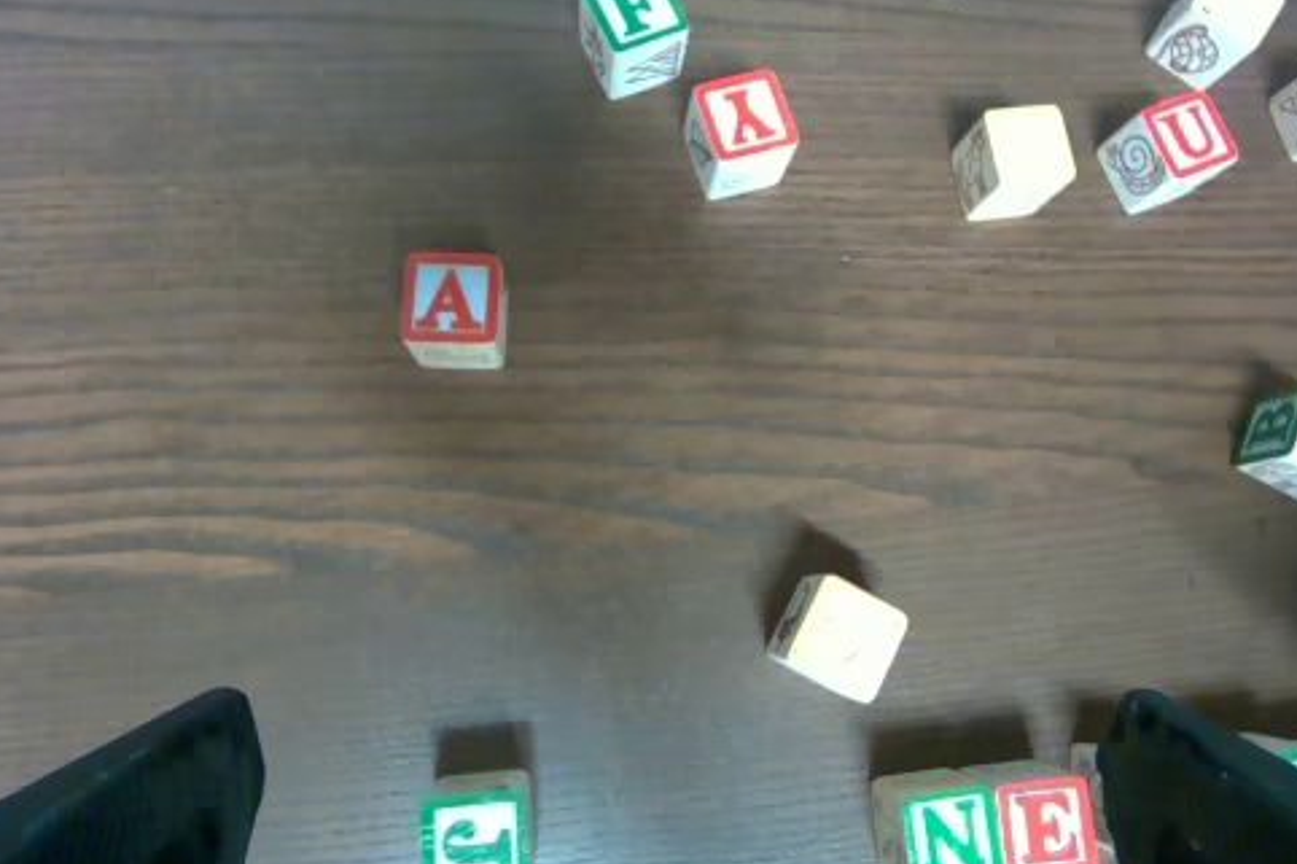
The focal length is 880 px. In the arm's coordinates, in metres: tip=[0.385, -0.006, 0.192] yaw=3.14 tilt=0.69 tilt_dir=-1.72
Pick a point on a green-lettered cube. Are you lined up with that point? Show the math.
Green-lettered cube: at (480, 833)
Going straight down, the gripper lands at: (592, 667)
Offset right in the image ≈ -0.032 m
Offset up in the image ≈ -0.045 m
Image right, in the arm's axes = (cos(yaw), sin(yaw)) = (cos(3.14), sin(3.14)) = (-1.000, 0.002)
Image up, in the arm's axes = (-sin(yaw), cos(yaw)) = (-0.002, -1.000)
Move = offset right × image right + offset up × image up = -0.032 × (-1.000, 0.002) + (-0.045) × (-0.002, -1.000) = (0.032, 0.045) m
Target = tip + move = (0.385, -0.006) + (0.032, 0.045) = (0.417, 0.039) m
Distance to move = √(0.032² + 0.045²) = 0.055 m
Lined up (within 0.02 m)? 0.055 ≥ 0.02, so no
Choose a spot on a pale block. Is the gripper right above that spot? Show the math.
Pale block: at (1010, 152)
Going straight down, the gripper lands at: (592, 667)
Offset right in the image ≈ 0.141 m
Offset up in the image ≈ 0.178 m
Image right, in the arm's axes = (cos(yaw), sin(yaw)) = (cos(3.14), sin(3.14)) = (-1.000, 0.002)
Image up, in the arm's axes = (-sin(yaw), cos(yaw)) = (-0.002, -1.000)
Move = offset right × image right + offset up × image up = 0.141 × (-1.000, 0.002) + 0.178 × (-0.002, -1.000) = (-0.141, -0.178) m
Target = tip + move = (0.385, -0.006) + (-0.141, -0.178) = (0.244, -0.184) m
Distance to move = √((-0.141)² + (-0.178)²) = 0.227 m
Lined up (within 0.02 m)? 0.227 ≥ 0.02, so no
